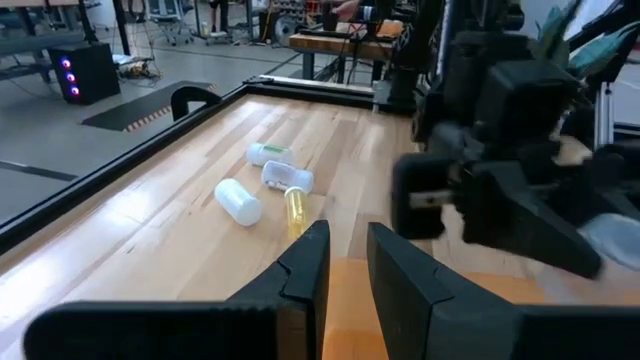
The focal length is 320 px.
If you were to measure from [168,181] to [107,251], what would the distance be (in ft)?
0.47

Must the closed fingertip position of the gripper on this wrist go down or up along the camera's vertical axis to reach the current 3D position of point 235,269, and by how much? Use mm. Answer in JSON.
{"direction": "down", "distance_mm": 66}

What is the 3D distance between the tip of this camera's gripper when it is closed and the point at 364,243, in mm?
261

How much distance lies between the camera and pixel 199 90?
2.254 feet

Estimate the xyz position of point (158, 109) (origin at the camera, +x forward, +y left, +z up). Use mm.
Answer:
(3536, 1799, 803)

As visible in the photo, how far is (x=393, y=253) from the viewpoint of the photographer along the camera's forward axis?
0.08 metres

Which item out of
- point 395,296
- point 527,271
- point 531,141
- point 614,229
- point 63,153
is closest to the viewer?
point 395,296

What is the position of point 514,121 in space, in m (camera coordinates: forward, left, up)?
(0.217, -0.130, 0.041)

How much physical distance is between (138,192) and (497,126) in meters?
0.42

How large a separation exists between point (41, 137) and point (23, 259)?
3355 mm

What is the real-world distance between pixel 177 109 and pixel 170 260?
1.565ft

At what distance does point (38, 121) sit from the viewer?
10.178 ft

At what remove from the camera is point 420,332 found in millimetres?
68

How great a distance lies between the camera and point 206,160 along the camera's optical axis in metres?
0.51

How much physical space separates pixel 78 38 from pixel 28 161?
6.542ft

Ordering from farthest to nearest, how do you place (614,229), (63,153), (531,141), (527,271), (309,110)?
(63,153), (309,110), (527,271), (531,141), (614,229)

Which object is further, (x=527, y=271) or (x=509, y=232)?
(x=527, y=271)

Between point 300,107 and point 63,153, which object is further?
point 63,153

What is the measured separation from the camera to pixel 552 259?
0.17 meters

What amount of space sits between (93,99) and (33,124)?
70.6 cm

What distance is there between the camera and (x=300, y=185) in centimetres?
44.1

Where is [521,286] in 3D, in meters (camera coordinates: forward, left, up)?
(0.319, -0.198, -0.104)

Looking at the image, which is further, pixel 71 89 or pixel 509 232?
pixel 71 89

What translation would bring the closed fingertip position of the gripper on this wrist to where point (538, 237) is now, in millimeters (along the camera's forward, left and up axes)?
(64, -107, -11)

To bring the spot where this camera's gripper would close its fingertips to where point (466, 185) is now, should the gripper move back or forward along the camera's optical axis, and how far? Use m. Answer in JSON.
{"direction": "forward", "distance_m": 0.108}

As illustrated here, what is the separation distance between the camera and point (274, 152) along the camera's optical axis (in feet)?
1.57

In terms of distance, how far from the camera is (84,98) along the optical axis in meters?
3.53
